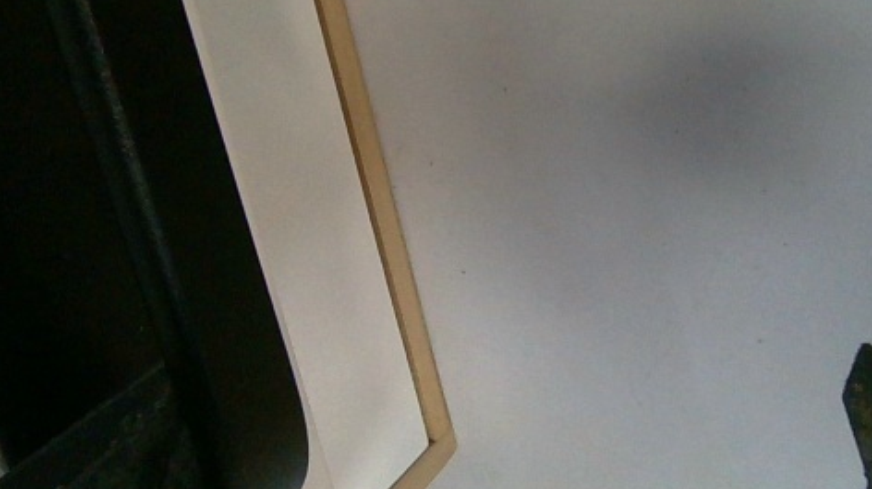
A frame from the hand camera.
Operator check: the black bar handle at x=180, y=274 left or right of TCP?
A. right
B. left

B. left

